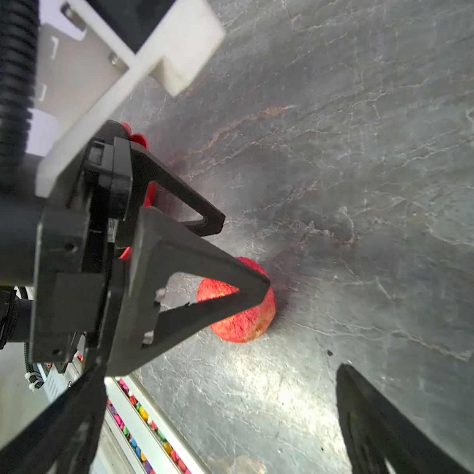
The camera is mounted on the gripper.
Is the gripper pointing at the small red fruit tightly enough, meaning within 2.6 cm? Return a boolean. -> False
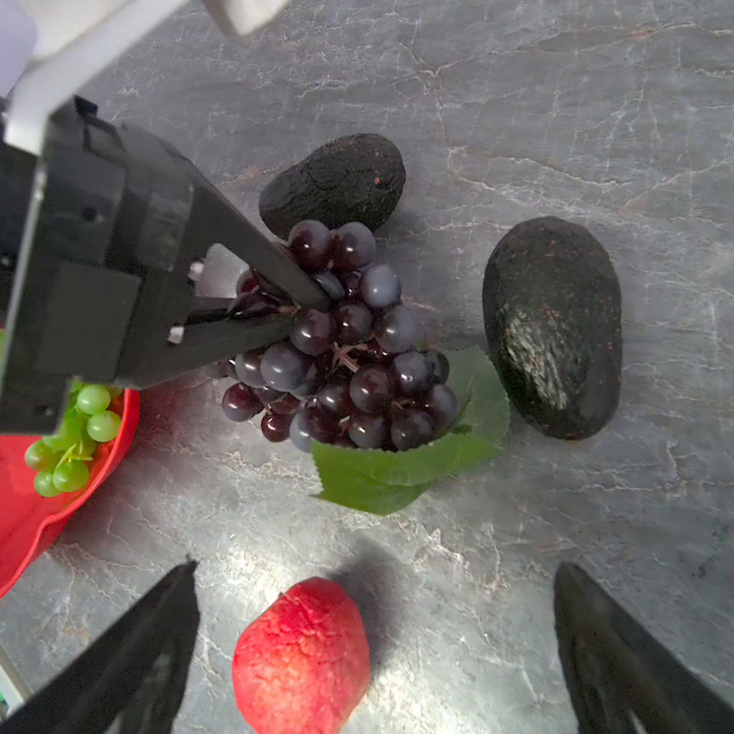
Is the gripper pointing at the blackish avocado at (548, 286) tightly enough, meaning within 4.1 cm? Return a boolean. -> False
